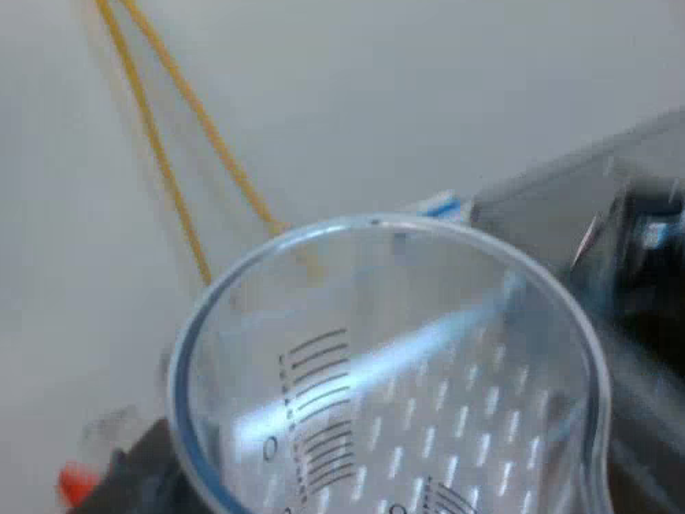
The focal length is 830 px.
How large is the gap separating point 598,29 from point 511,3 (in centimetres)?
15.7

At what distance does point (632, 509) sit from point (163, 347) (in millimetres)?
1175

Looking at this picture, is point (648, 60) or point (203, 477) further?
point (648, 60)

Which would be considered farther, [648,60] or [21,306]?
[648,60]

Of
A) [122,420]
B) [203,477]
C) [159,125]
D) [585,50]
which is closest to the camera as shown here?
[203,477]

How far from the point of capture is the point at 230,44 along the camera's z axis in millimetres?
1063

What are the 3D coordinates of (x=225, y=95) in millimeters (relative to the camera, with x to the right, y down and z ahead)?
(-151, -208, 1086)

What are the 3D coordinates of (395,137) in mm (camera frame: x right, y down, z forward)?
(76, -171, 1197)

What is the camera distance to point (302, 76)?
3.636ft

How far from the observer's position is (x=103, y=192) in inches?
42.39

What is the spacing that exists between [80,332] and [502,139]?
2.222 feet

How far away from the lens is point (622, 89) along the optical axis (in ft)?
4.318

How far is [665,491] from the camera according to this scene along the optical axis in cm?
8.7

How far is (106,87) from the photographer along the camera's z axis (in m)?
1.022

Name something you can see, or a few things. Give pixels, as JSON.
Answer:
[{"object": "measuring glass", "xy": [391, 403]}]

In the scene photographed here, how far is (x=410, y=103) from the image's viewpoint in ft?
3.883

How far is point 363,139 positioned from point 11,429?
2.125 ft

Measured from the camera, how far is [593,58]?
1.264 meters
